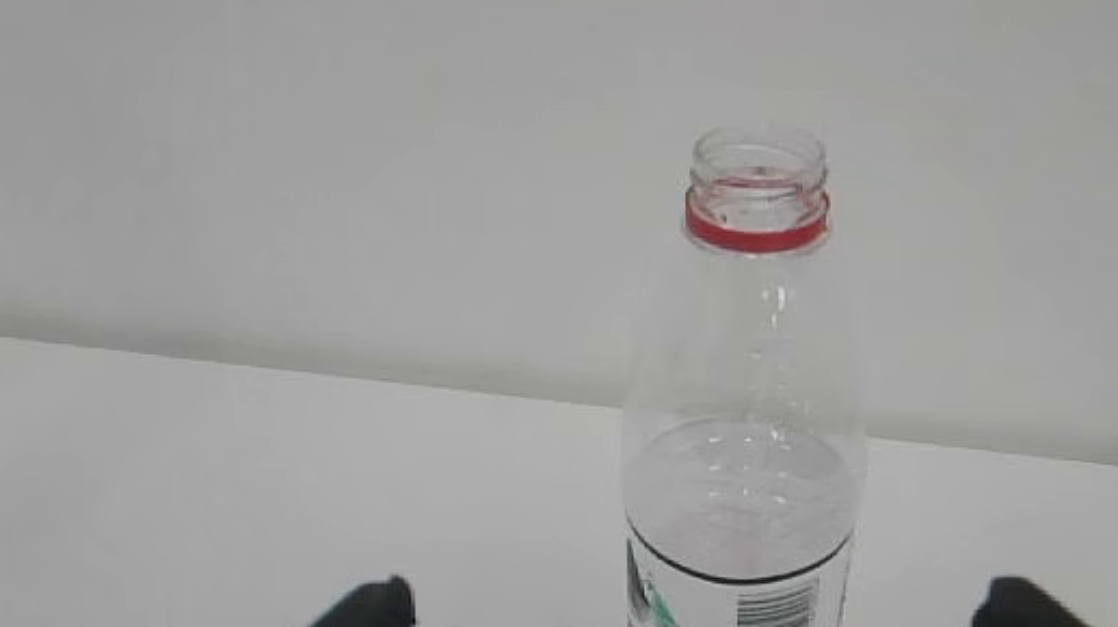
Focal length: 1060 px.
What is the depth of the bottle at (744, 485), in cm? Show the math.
Real size ~ 6.1 cm
Endpoints: (623, 485), (861, 485)
Size in the image = 861 - 623 = 238 px
Depth = focal length * real size / size in the image = 1060 * 6.1 / 238 = 27.2 cm
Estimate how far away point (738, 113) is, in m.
0.439
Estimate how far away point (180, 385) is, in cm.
52.8
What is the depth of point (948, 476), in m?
0.487
